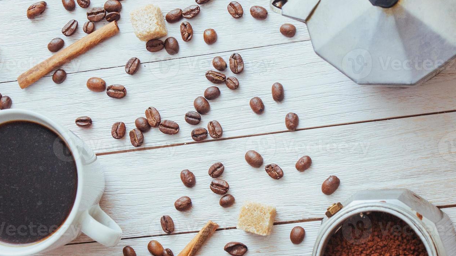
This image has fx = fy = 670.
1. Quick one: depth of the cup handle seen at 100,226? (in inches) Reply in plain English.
The cup handle seen at 100,226 is at a depth of 15.0 in.
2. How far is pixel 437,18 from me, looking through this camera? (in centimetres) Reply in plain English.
Relative to the camera, pixel 437,18 sits at a depth of 36.3 cm.
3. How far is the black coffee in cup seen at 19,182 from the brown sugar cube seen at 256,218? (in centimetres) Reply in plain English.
The segment joining the black coffee in cup seen at 19,182 and the brown sugar cube seen at 256,218 has a length of 14.7 cm.
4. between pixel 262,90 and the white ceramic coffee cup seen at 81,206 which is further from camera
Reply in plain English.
Of pixel 262,90 and the white ceramic coffee cup seen at 81,206, the camera is farther from pixel 262,90.
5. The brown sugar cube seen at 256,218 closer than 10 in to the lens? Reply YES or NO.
NO
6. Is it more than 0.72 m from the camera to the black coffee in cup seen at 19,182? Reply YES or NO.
NO
